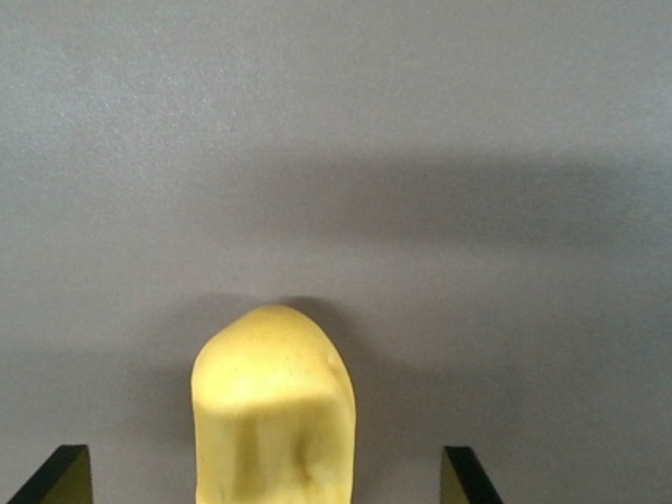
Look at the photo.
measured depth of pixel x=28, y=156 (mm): 204
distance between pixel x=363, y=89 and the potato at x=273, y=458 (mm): 120
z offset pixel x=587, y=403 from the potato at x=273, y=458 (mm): 49
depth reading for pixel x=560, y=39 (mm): 200
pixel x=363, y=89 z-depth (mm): 202
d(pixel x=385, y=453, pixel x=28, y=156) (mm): 165
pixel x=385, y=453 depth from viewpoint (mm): 220
